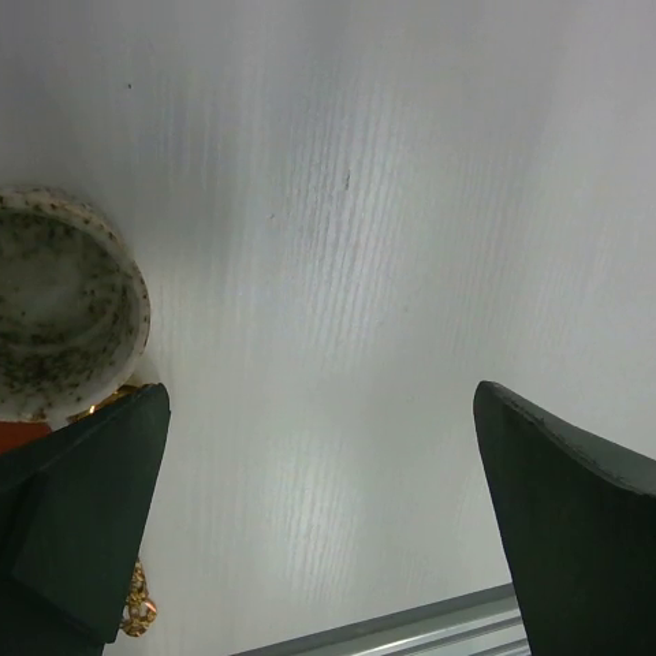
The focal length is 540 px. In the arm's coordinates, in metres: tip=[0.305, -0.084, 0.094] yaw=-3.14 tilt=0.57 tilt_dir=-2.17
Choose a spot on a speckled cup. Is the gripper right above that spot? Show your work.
Speckled cup: at (10, 299)
Spot straight below the gripper: (253, 303)
Gap right in the image: about -0.087 m
Gap up in the image: about 0.015 m
Image right, in the arm's axes = (cos(yaw), sin(yaw)) = (cos(-3.14), sin(-3.14)) = (-1.000, -0.002)
Image up, in the arm's axes = (-sin(yaw), cos(yaw)) = (0.002, -1.000)
Move = gap right * image right + gap up * image up = -0.087 * (-1.000, -0.002) + 0.015 * (0.002, -1.000) = (0.087, -0.015) m
Goal = tip + move = (0.305, -0.084) + (0.087, -0.015) = (0.392, -0.099) m
Distance to move = sqrt(0.087^2 + (-0.015)^2) = 0.088 m
Lined up (within 0.02 m)? 0.088 >= 0.02, so no
